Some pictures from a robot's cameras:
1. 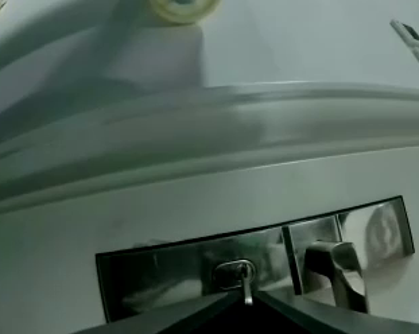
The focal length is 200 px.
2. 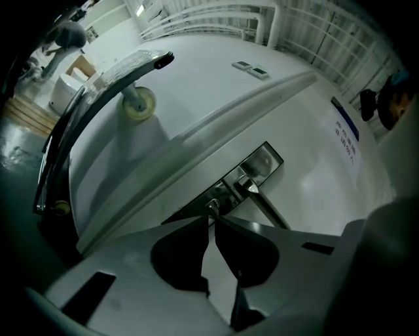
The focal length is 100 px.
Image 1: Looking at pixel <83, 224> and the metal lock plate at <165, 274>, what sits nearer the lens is the metal lock plate at <165, 274>.
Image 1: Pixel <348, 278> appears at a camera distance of 101 millimeters.
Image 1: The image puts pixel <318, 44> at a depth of 295 millimeters.
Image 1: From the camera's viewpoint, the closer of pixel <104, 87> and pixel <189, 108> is pixel <189, 108>.
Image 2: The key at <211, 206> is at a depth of 194 millimeters.
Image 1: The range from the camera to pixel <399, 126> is 212 millimeters.
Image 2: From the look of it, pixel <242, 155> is 224 millimeters from the camera.
